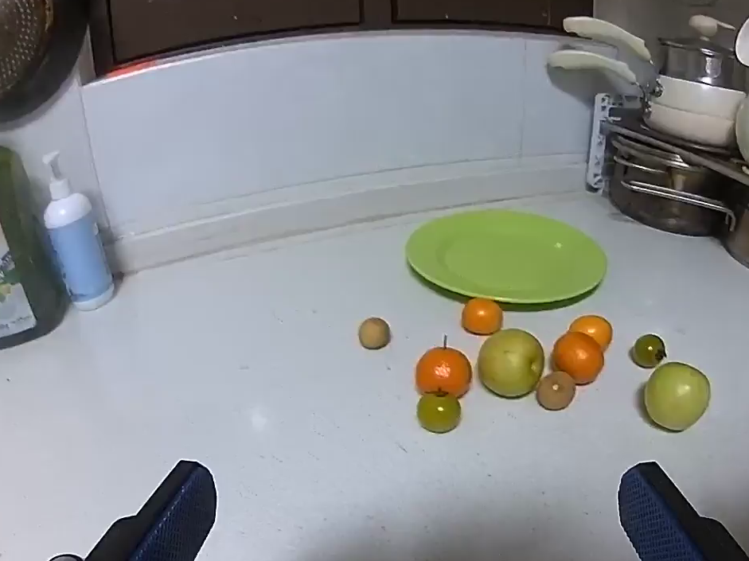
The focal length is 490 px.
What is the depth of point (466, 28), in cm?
62.1
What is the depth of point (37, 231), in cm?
41.3
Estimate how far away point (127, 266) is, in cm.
54.2
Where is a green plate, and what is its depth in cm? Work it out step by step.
Pixel: (500, 255)
Edge pixels: (406, 242), (606, 269)
Size in pixels = √((606 - 406)² + (269 - 242)²) = 202 px
Physical size ≈ 22.0 cm
Depth = focal length · physical size / size in pixels = 490 · 22.0 / 202 = 53.4 cm
